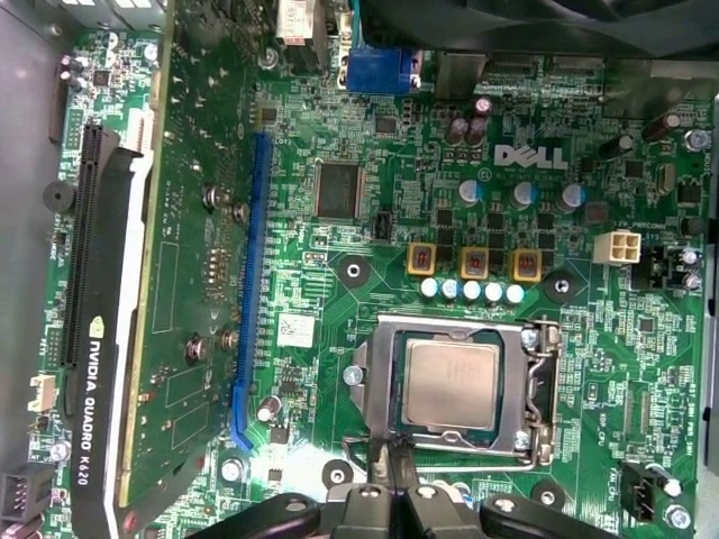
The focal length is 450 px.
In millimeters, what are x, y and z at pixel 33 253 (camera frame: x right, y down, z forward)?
(-123, -8, 167)

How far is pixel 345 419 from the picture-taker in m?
0.161

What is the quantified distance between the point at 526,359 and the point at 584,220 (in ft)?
0.173

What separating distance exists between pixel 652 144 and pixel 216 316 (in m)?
0.162

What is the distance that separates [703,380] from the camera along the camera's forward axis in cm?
16.1

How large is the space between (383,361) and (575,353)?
0.068 m

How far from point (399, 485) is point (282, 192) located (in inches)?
4.22

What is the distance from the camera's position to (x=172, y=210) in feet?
0.336

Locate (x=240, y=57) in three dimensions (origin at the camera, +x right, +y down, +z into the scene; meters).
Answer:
(-0.036, -0.067, 0.136)

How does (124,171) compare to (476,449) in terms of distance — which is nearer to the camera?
(124,171)

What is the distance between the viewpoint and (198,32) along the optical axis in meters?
0.108

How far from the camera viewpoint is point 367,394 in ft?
0.521

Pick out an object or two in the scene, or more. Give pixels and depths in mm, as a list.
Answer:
- small flat square silver cpu (449,381): 154 mm
- dark square metal-framed socket (531,392): 155 mm
- green circuit board (360,236): 164 mm

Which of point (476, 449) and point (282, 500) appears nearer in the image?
point (282, 500)

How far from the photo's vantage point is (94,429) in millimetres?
95

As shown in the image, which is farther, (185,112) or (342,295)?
(342,295)

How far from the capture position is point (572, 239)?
0.158 metres

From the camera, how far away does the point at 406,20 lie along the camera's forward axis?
103 mm
